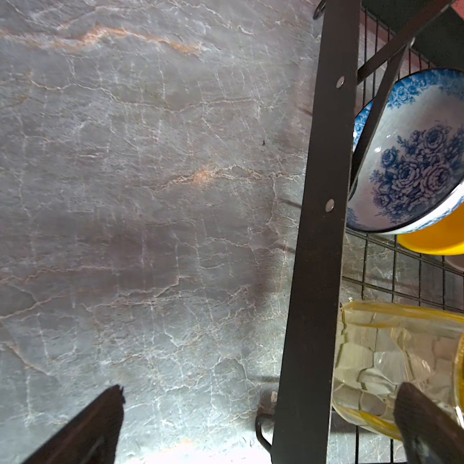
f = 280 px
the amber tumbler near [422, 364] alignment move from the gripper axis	Right: 0.085 m, down: 0.028 m
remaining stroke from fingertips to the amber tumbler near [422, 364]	0.038 m
